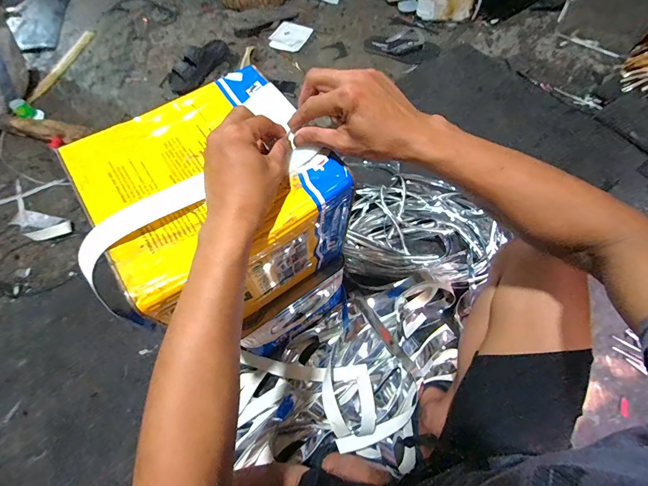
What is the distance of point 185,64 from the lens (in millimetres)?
1111

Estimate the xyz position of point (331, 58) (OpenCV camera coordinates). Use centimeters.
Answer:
(2.6, -65.5, 114.0)

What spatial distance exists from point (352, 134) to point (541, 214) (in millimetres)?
202

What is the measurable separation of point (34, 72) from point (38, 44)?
0.188 m

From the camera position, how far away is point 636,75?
931mm

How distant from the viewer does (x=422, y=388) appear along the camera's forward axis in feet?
2.053

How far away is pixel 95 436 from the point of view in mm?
687

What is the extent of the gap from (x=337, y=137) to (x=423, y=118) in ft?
0.288

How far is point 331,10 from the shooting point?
1241 mm

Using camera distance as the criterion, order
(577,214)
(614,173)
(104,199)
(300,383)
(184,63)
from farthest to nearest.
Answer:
1. (184,63)
2. (614,173)
3. (300,383)
4. (104,199)
5. (577,214)

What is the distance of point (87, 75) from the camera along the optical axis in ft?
3.775

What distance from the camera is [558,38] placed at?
3.526 feet

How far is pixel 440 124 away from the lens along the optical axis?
0.323 metres

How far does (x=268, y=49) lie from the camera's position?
3.876 ft

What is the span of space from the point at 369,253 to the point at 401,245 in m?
0.087

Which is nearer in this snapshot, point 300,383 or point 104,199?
point 104,199

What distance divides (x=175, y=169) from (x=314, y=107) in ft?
0.587

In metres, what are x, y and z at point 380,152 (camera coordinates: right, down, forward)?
(0.058, -0.092, 0.328)

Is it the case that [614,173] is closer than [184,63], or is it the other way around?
[614,173]

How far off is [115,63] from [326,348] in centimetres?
127.1

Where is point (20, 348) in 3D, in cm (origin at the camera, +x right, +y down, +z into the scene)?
(-67.9, 23.6, 71.9)

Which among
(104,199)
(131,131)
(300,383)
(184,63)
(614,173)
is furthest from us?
(184,63)
